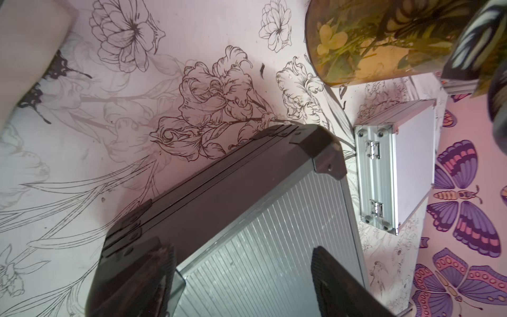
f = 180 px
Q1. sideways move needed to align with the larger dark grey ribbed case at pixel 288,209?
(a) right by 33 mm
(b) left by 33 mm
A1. (a) right by 33 mm

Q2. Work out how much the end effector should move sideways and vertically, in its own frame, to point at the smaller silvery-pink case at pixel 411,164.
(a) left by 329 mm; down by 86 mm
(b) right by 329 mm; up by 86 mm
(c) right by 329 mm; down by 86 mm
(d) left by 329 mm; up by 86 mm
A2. (c) right by 329 mm; down by 86 mm

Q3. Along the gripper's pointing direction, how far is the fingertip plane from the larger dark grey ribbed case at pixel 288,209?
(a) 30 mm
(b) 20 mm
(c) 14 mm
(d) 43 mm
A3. (d) 43 mm

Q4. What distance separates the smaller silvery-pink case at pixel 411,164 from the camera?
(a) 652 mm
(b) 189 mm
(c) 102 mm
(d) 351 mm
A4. (d) 351 mm

